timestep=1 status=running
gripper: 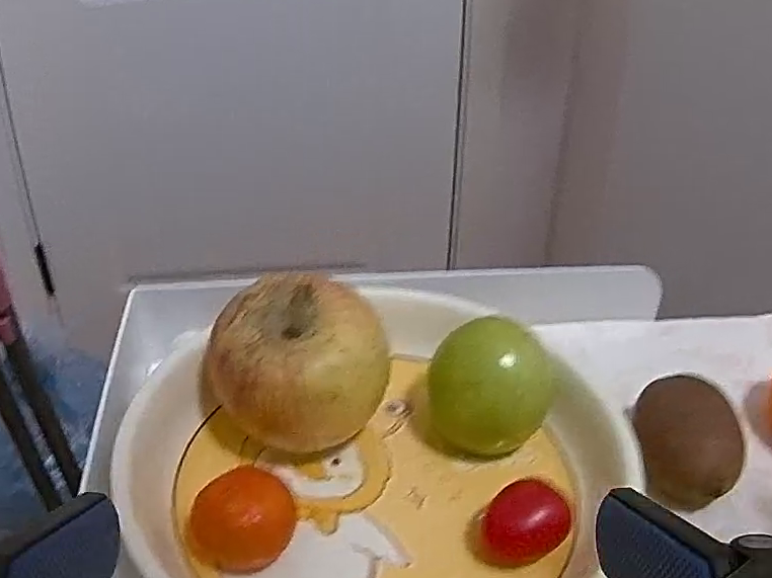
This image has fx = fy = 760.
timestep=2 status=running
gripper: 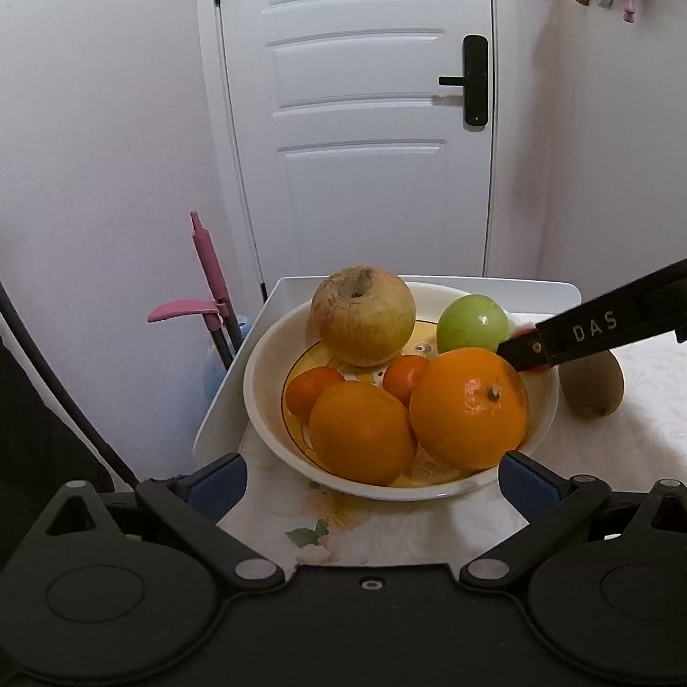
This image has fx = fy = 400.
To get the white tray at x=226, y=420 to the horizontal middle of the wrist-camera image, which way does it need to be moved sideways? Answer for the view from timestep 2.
Right

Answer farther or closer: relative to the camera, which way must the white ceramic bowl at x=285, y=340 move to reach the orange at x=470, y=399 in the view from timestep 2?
Closer

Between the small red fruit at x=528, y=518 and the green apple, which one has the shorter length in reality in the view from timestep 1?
The small red fruit

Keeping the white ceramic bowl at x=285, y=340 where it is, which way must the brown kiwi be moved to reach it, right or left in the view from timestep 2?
Left

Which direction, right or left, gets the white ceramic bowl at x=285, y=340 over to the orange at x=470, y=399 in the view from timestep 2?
Right

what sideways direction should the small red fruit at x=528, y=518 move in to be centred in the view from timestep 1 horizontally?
Left

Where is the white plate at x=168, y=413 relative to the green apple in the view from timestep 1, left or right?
Left

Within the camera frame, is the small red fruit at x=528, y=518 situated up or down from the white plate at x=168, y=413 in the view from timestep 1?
Down

